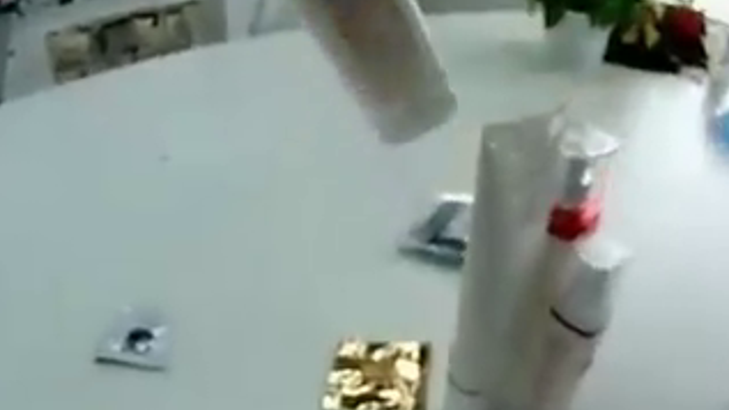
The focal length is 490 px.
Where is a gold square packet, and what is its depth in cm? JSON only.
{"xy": [378, 378], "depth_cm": 30.1}
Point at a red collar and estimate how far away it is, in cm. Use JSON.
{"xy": [576, 222], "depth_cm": 22.9}
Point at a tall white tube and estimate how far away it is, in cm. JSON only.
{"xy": [504, 252], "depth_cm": 20.0}
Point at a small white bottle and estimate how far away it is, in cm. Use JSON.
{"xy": [587, 298], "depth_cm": 22.0}
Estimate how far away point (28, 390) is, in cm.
26.2
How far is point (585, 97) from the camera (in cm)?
80.3
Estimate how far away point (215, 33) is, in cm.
253.3
